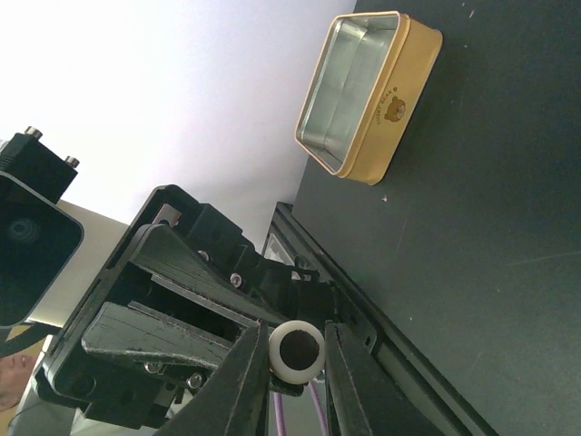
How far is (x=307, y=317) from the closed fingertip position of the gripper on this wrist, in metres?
0.330

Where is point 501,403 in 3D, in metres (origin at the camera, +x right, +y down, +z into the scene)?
(0.153, 0.132, 0.251)

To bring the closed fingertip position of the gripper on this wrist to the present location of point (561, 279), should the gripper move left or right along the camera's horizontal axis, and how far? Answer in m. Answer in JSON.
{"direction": "right", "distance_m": 0.177}

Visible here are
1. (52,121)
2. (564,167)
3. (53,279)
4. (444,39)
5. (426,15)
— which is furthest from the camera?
(52,121)

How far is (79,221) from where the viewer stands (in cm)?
14.7

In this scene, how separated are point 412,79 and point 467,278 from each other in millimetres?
215

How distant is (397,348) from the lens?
14.14 inches

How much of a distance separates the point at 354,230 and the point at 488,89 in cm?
21.9

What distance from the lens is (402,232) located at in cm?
37.6

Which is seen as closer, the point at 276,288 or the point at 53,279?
the point at 53,279

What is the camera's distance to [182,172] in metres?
0.652

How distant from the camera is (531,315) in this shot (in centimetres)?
24.2

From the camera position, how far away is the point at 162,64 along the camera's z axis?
574mm

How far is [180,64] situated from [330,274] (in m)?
0.419

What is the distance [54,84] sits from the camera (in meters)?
0.541

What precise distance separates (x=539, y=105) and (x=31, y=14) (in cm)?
63.7

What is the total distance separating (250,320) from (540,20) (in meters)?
0.318

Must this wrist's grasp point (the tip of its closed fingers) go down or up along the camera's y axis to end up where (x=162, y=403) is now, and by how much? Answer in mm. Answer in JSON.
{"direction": "down", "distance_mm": 49}

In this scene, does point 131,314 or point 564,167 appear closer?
point 131,314

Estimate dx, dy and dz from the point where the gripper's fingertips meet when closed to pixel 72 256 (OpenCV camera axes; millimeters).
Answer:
(-86, -19, 41)

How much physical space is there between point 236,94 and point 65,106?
273 mm

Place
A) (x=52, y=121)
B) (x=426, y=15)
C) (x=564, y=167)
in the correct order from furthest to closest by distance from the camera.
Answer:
(x=52, y=121)
(x=426, y=15)
(x=564, y=167)

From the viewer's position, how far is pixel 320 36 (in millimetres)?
629

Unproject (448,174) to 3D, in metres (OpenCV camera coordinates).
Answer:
(0.152, -0.042, 0.333)

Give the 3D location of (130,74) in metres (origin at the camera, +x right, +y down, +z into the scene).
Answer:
(-0.252, -0.232, 0.567)

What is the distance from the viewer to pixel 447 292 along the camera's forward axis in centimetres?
31.1
